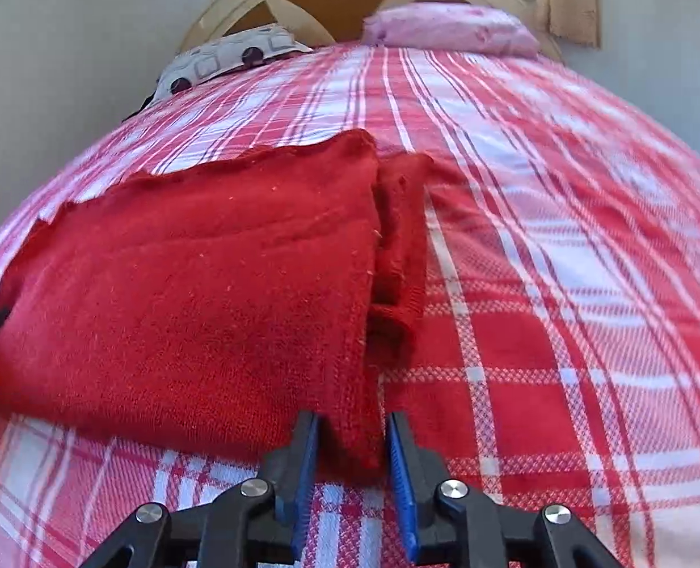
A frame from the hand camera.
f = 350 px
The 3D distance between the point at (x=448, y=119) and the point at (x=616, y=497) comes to 37.1 cm.
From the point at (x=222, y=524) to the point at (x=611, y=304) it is 18.7 cm.
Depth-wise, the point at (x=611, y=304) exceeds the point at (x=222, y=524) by 8.6 cm.
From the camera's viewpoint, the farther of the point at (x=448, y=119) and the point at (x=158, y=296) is the point at (x=448, y=119).
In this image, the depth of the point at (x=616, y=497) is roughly 7.3 cm.
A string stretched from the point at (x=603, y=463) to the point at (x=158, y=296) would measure 20.7 cm.
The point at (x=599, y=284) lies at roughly 15.3 cm from the camera.
